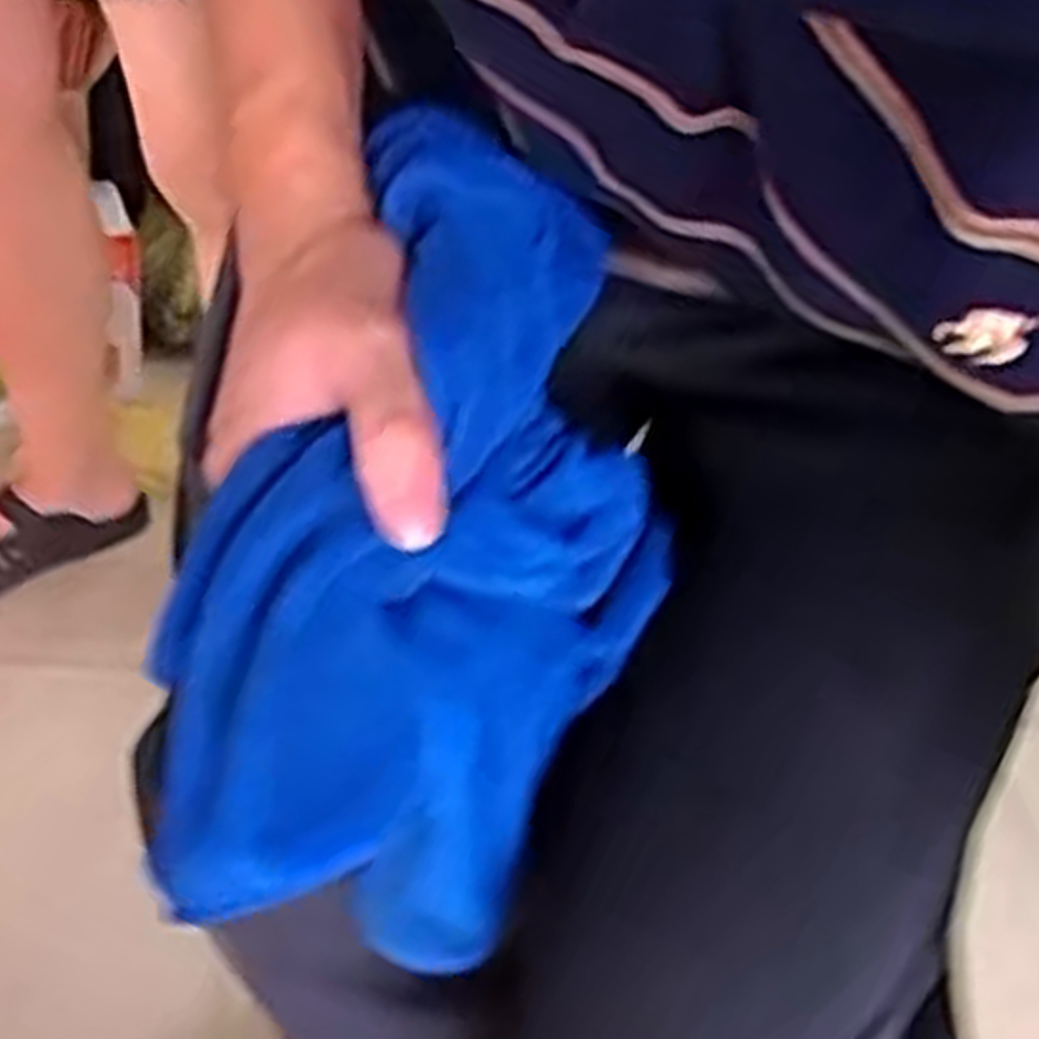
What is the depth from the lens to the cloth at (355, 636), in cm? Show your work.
Edges: (519, 160), (179, 921)
Real size across the view ≈ 25.4 cm
Size in the image = sqrt((519 - 179)^2 + (921 - 160)^2) = 833 px
Focal length ≈ 1500 px
Depth = focal length * real size / size in the image = 1500 * 25.4 / 833 = 45.7 cm
